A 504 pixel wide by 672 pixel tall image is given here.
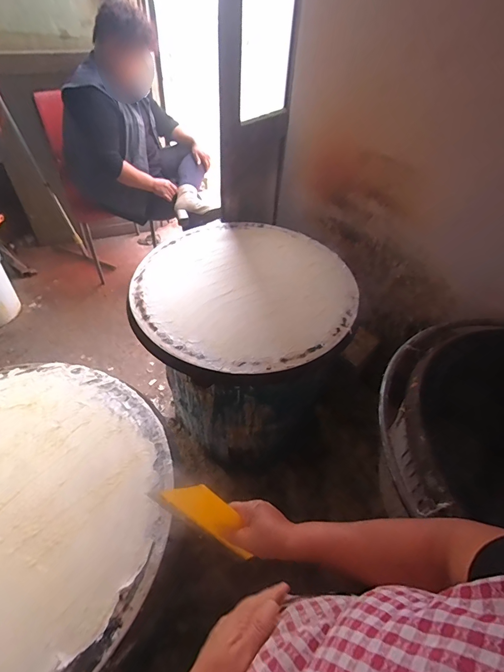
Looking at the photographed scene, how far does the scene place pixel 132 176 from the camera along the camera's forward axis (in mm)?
1656

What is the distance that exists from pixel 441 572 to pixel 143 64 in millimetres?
1952

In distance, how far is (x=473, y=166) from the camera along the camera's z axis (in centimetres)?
81.8

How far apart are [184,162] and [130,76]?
0.409m

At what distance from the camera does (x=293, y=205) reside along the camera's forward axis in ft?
4.707

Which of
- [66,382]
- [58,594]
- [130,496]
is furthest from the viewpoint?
[66,382]

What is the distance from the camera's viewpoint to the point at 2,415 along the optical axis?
709mm

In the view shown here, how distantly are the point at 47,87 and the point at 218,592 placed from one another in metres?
2.330

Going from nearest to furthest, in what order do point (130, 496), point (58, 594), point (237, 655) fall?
point (237, 655) → point (58, 594) → point (130, 496)

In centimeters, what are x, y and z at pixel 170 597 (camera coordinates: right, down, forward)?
(-25.1, 80.6, 109.0)

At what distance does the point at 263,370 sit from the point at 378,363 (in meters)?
0.840

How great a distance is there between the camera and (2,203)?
82.94 inches

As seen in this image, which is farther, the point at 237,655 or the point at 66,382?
the point at 66,382

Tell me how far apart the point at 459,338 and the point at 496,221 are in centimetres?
35.4

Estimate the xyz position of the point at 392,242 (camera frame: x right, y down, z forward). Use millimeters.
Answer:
(481, -322, 1216)

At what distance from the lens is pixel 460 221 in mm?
1049

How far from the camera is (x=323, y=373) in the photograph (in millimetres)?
1507

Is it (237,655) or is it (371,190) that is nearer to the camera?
(237,655)

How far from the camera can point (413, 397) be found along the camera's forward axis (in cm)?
77.1

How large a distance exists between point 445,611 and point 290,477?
1174 mm

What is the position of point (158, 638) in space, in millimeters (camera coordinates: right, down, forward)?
(-271, 878, 1029)

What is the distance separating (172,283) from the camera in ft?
3.314

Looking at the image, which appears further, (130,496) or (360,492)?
(360,492)
